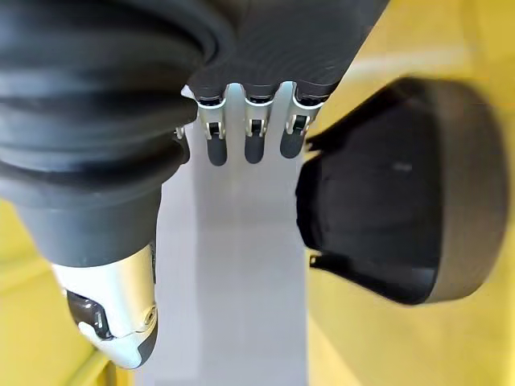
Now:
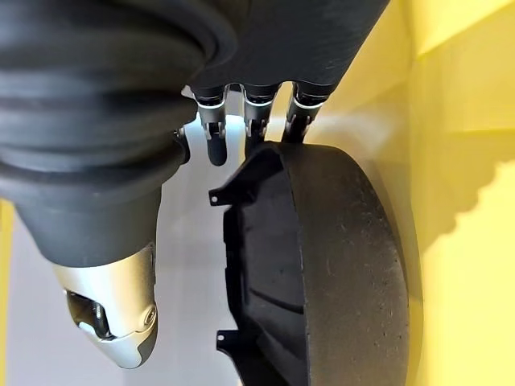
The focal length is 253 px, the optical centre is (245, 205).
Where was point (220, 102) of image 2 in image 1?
on the gripper
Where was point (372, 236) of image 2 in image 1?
[477, 178]
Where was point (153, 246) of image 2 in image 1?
on the gripper
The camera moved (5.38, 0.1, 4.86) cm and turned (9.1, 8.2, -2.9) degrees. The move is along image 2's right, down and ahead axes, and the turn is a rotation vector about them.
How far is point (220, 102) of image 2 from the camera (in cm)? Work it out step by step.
Same point in image 1: it moves with the camera, so can't triangulate
Estimated depth: about 13.3 cm
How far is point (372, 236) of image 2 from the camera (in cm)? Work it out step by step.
Same point in image 1: (477, 178)
Lens distortion: small
Without the rotation = (477, 178) rotated by (-9.1, -8.2, 2.9) degrees = (418, 229)
Shift in x = 418 - 372 = 46 px
Pixels from centre = 418 - 245 = 173 px
Depth = (focal length * move right - pixels from centre * move ahead) / shift = (253 * 5.38 - 173 * 4.86) / 46 = (1361.14 - 840.78) / 46 = 520.36 / 46 = 11.3 cm
